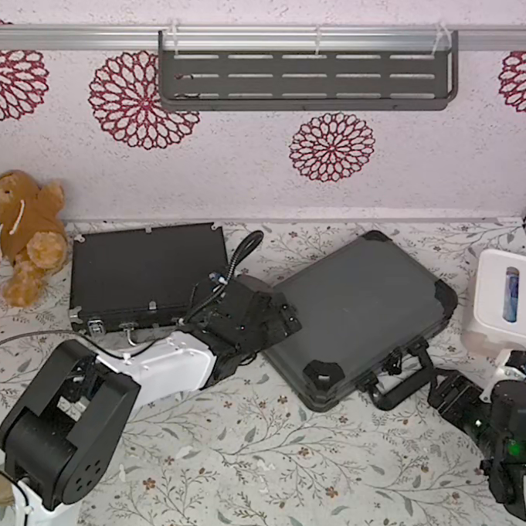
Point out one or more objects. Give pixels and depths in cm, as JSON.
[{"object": "brown teddy bear", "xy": [30, 239], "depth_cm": 100.4}]
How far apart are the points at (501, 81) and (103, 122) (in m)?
0.735
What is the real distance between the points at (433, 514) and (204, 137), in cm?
76.8
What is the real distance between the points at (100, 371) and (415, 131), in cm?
82.9
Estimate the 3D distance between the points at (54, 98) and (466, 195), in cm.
86.8
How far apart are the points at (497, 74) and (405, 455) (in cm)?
68.2
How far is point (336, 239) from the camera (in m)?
1.219
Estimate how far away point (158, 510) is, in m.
0.860
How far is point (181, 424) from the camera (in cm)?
94.8
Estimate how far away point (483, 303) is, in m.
1.010
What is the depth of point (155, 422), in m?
0.949
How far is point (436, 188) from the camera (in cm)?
123.3
